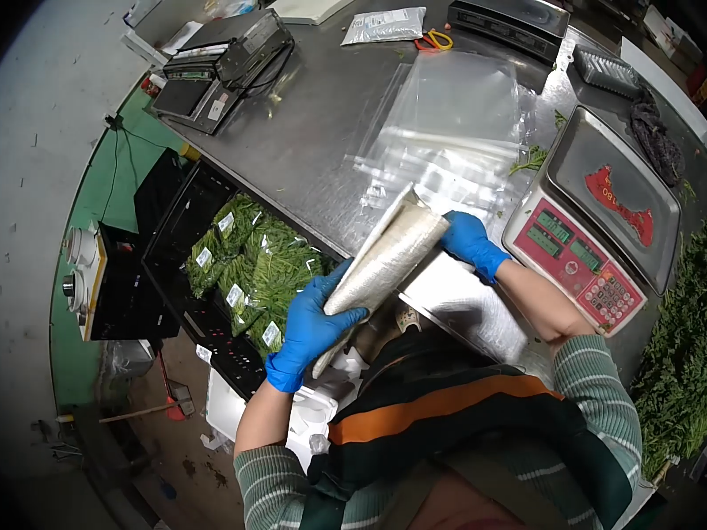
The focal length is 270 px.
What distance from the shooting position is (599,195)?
0.999 feet

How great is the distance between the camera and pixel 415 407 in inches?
9.28

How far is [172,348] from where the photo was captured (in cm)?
170.1

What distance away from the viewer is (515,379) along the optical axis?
0.210 m

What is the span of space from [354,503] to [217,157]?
82.3 cm

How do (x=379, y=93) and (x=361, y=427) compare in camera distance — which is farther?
(x=379, y=93)

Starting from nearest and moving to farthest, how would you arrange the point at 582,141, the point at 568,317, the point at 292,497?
the point at 292,497, the point at 568,317, the point at 582,141

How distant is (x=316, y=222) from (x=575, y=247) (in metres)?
0.496

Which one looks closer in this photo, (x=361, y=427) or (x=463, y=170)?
(x=361, y=427)

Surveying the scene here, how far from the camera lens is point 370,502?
15.2 cm

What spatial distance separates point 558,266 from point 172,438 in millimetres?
2575

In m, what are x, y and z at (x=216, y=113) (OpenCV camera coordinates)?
(-0.419, -0.461, 0.654)

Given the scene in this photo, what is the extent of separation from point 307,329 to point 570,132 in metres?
0.544

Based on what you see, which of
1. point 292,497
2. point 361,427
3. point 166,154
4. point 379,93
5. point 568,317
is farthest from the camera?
point 166,154

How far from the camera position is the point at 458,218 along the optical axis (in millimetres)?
411

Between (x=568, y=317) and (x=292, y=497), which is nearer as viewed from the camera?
(x=292, y=497)

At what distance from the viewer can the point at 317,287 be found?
33.0 centimetres

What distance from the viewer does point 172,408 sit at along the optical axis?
4.945ft

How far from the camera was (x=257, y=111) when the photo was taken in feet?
2.162

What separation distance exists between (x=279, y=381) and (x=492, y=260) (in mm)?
336

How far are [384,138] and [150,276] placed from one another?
76.3 cm

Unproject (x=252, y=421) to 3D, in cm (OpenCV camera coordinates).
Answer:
(-13.7, 20.8, 30.0)

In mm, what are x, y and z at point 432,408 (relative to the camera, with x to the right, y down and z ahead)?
(74, 135, 222)
